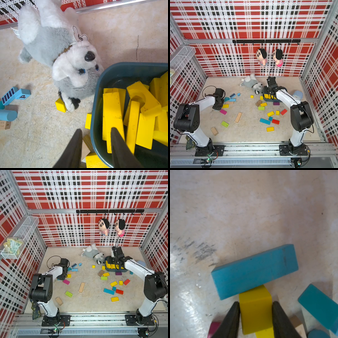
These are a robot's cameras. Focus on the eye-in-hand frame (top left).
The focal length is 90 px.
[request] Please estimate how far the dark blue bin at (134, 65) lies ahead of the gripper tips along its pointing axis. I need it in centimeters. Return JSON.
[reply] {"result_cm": 10.4}
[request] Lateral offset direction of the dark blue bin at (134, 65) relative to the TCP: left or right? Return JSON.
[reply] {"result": "right"}
